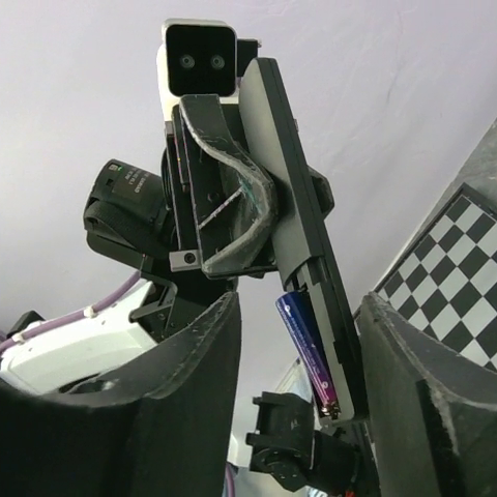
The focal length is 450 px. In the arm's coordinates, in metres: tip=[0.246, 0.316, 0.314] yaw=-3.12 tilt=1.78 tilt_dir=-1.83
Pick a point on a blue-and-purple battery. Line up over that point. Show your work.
Blue-and-purple battery: pixel (296, 315)
Going straight down, the gripper lands at: (322, 313)
Offset right in the picture ≈ -0.011 m
Offset up in the picture ≈ 0.006 m
Picture right, in the arm's axes = (cos(yaw), sin(yaw)) = (cos(-3.12), sin(-3.12)) = (-1.000, -0.022)
Picture up, in the arm's axes = (-sin(yaw), cos(yaw)) = (0.022, -1.000)
Move = offset right · picture right + offset up · picture up = -0.011 · (-1.000, -0.022) + 0.006 · (0.022, -1.000) = (0.011, -0.006) m
Goal = tip + move = (0.246, 0.316) + (0.011, -0.006) = (0.257, 0.310) m
Length of the move = √(0.011² + (-0.006)²) = 0.013 m
Lined up before the move (within 0.02 m)? 0.013 < 0.02, so yes
